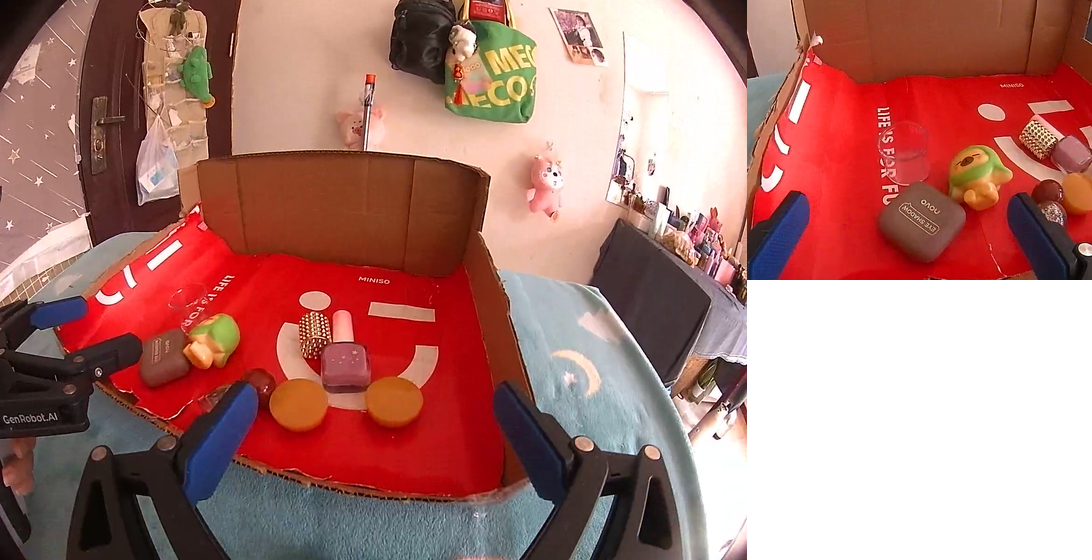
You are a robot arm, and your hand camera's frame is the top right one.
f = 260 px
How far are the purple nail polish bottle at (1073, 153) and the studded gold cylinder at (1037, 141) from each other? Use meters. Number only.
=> 0.04
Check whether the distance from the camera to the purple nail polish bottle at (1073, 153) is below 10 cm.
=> No.
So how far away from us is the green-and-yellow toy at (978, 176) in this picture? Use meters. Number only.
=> 0.16
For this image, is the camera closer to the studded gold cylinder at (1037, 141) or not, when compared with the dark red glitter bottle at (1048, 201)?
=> No.
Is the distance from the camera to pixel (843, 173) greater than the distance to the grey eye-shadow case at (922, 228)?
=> Yes.
